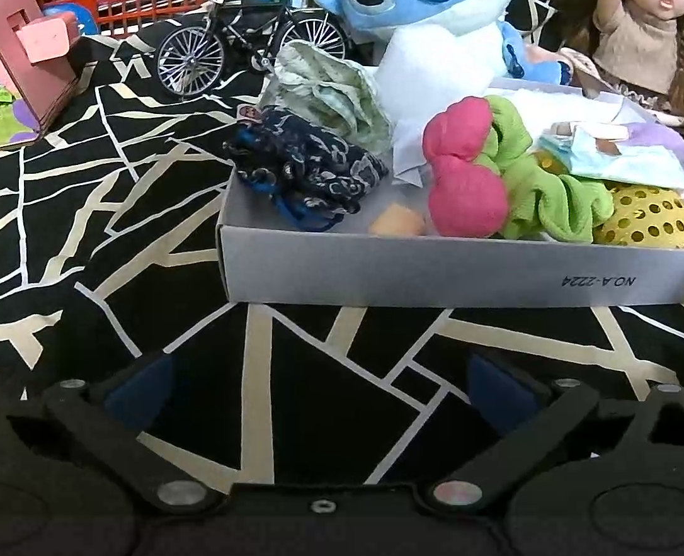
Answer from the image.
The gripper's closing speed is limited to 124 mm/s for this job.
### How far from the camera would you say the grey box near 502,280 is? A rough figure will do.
approx. 18 centimeters

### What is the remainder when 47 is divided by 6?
The remainder is 5, because 6 times 7 is 42 and 47 minus 42 is 5.

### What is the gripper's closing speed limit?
124 mm/s

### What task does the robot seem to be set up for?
It seems to be set up to pick up or sort small soft items in and around a shallow box.

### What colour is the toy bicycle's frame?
Black

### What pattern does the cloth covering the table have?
Irregular criss-crossing white and beige lines

